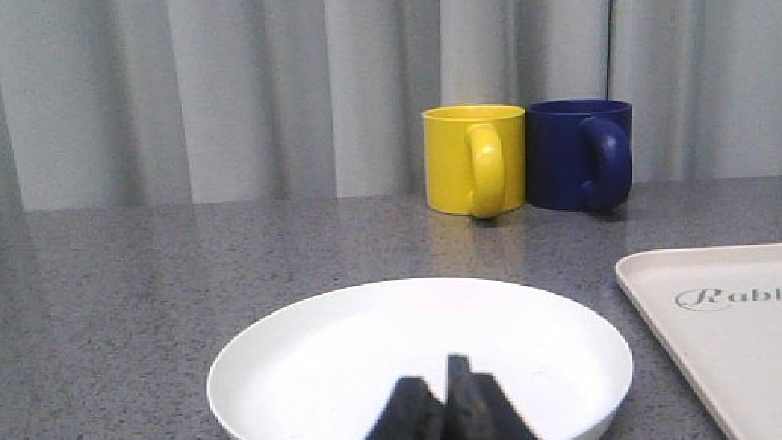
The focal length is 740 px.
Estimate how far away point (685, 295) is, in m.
0.43
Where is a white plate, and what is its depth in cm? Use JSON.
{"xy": [321, 365], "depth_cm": 36.8}
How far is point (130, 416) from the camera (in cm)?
33.4
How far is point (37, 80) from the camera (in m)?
0.67
